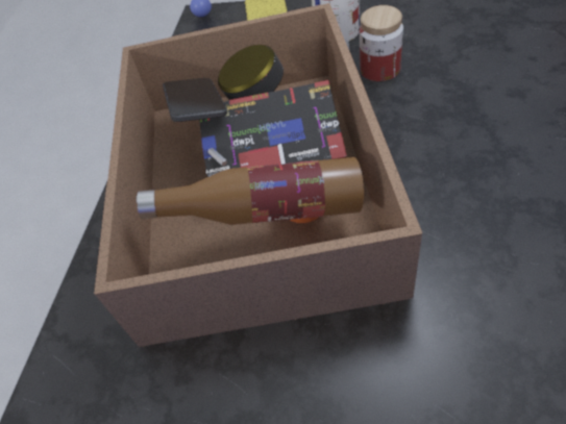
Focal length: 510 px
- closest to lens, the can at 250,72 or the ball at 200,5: can
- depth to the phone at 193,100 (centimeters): 62.5
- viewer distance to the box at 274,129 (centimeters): 61.4
